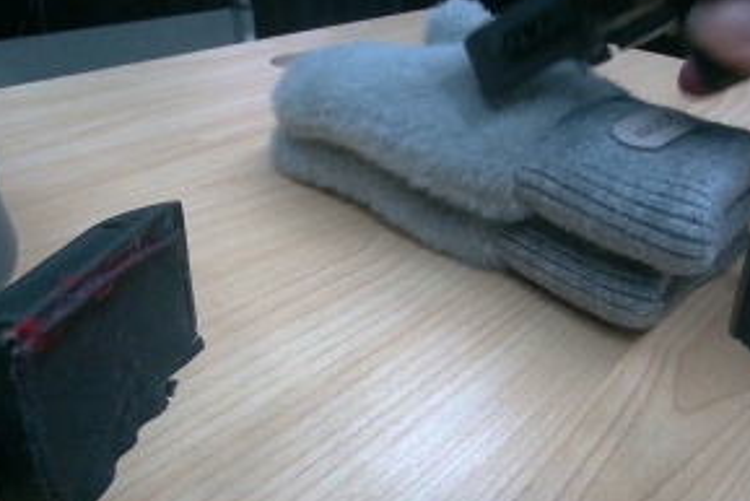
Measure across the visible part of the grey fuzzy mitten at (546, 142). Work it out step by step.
Physical span: about 18.1 cm
Edge pixels: (332, 46), (742, 230)
Span in the image = sqrt((742 - 332)^2 + (230 - 46)^2) = 449 px
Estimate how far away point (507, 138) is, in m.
0.20
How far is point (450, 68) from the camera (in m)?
0.22
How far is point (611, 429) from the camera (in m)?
0.16
